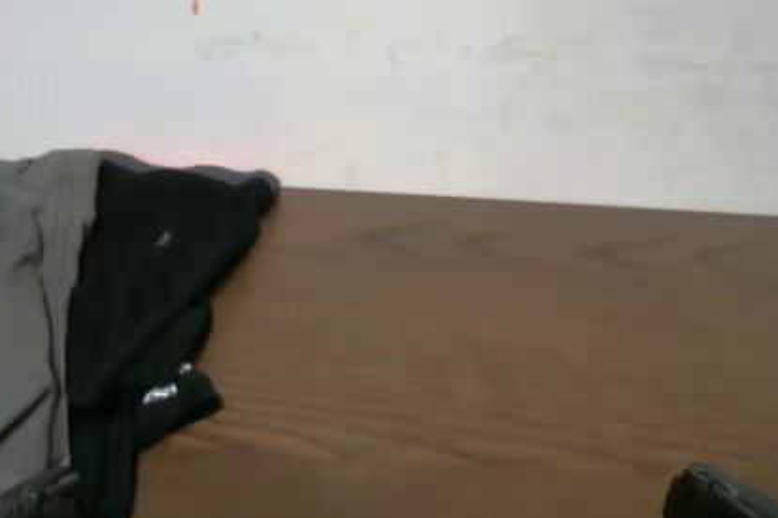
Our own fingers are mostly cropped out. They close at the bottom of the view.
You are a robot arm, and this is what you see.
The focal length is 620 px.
To line the gripper up with the black garment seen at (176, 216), it needs to move 16.6 cm left.
Counting only the direction the gripper points, the black garment is ahead of the jaw tips by 39.5 cm.
